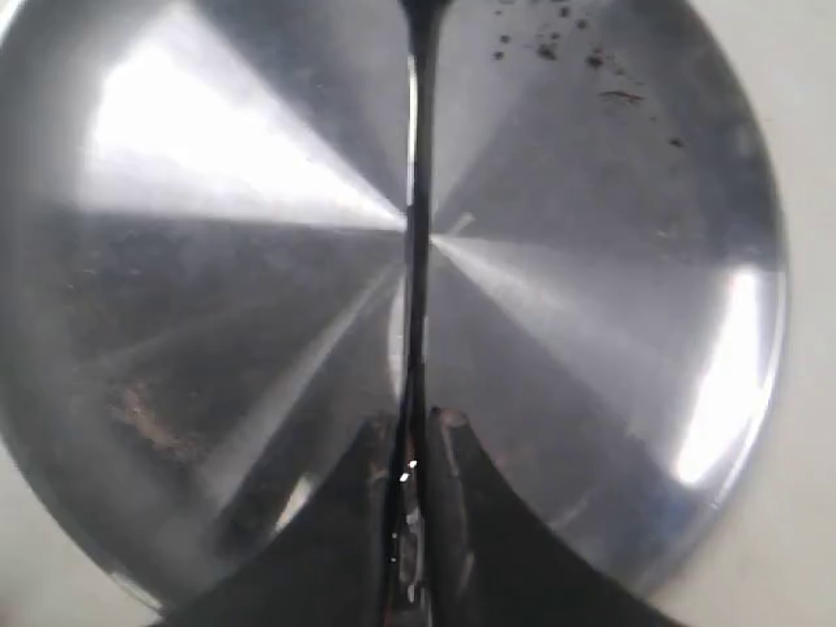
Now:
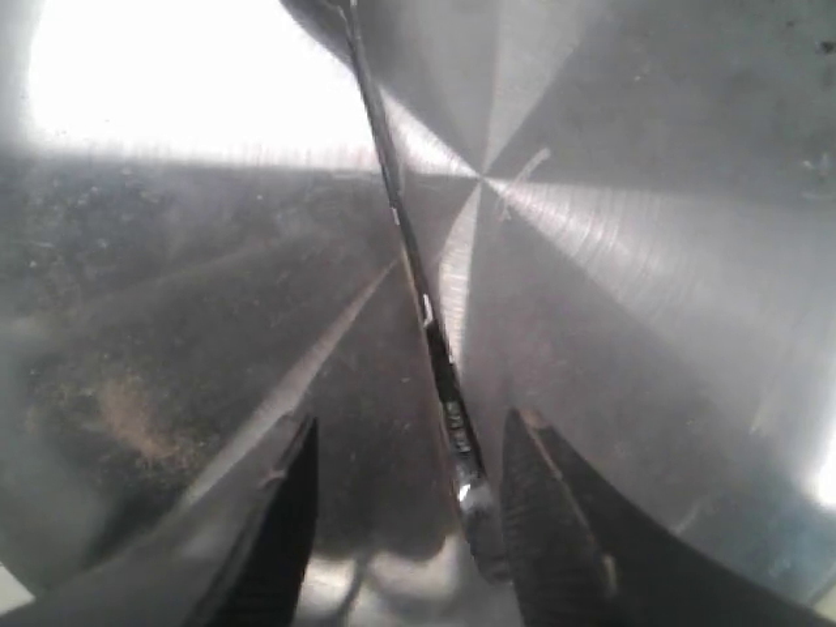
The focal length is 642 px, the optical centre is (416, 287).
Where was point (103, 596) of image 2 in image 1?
on the gripper
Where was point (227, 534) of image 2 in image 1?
on the gripper
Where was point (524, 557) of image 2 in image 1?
on the gripper
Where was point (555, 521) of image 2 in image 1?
on the gripper
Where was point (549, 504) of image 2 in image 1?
on the gripper
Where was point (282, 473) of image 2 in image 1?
on the gripper
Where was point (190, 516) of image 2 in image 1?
on the gripper
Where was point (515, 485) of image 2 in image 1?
on the gripper
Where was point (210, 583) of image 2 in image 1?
on the gripper
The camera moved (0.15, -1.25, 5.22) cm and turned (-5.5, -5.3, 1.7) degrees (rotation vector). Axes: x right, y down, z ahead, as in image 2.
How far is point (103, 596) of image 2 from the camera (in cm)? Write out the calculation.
In image 1: it moves with the camera, so can't triangulate
Depth by eye: about 6.2 cm
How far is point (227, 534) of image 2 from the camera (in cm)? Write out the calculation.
In image 1: it moves with the camera, so can't triangulate
Depth by eye: about 7.6 cm
